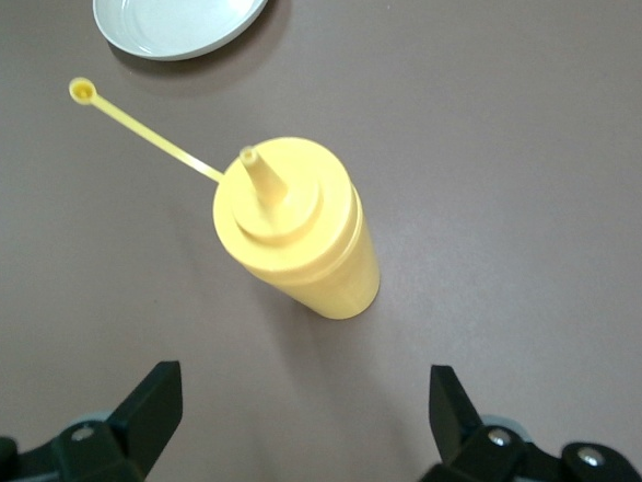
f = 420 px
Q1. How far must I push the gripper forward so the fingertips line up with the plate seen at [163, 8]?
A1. 31.8 cm

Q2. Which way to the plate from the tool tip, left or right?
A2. left

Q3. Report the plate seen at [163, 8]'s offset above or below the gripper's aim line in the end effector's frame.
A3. 25.2 cm up

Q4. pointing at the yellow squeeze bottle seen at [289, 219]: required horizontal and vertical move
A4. 0.8 cm to the left; 5.9 cm up

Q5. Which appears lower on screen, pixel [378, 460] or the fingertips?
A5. pixel [378, 460]

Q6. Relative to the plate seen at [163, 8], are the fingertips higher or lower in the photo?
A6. lower

